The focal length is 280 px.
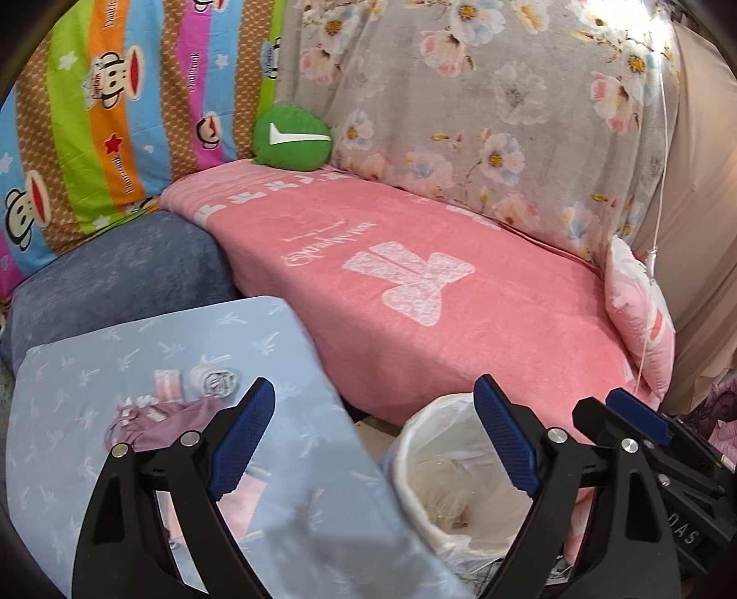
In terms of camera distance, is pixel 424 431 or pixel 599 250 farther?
pixel 599 250

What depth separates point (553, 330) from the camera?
0.502m

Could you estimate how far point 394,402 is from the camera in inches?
19.55

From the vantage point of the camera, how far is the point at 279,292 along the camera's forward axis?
561mm

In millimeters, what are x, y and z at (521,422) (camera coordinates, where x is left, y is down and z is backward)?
(-51, 42, -83)

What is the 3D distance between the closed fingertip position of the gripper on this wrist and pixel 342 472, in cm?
23.3

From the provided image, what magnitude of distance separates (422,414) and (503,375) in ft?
0.498

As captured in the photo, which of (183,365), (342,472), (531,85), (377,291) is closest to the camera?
(342,472)

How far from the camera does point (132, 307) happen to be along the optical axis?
1.604 ft

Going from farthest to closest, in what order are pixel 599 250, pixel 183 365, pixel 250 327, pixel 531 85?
1. pixel 599 250
2. pixel 531 85
3. pixel 250 327
4. pixel 183 365

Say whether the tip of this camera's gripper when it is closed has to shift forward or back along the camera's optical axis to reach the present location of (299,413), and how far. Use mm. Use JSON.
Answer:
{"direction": "forward", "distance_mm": 212}

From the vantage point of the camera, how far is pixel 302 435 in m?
0.319

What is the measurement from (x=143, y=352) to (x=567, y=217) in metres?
1.138

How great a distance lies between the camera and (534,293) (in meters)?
0.598

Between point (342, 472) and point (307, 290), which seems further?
point (307, 290)

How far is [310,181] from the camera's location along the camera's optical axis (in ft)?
3.077

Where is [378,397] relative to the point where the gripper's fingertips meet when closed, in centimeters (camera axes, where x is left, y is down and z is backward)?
(-0.7, 14.7, -38.3)

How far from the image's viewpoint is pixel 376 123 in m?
0.927

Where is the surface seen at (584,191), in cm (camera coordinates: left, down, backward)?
(-66.4, -34.7, -66.5)

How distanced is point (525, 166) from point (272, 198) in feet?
2.616

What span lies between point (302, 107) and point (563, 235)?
1.183m

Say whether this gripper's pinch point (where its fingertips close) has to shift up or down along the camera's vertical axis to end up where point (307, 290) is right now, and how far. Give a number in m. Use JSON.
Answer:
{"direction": "up", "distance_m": 0.055}

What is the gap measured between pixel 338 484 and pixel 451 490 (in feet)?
0.908

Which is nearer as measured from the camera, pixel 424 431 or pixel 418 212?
pixel 424 431

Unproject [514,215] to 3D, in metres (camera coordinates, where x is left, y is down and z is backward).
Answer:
(-0.478, -0.294, -0.859)

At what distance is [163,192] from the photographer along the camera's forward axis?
76.1 centimetres

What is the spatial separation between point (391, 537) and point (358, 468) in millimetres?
98
